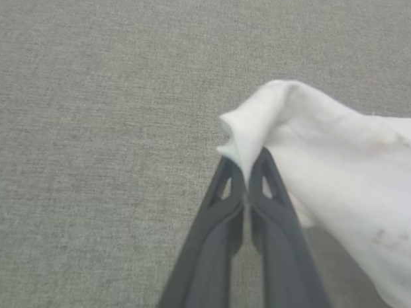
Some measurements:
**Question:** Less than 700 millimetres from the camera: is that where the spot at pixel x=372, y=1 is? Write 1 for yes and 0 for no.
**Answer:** 1

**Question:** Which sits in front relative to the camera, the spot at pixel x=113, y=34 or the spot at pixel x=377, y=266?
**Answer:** The spot at pixel x=377, y=266

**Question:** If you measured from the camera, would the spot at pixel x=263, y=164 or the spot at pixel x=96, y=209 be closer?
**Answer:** The spot at pixel x=263, y=164

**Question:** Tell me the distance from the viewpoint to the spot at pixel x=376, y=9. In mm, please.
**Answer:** About 294 millimetres

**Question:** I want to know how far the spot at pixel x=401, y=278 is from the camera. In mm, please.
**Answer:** About 96 millimetres

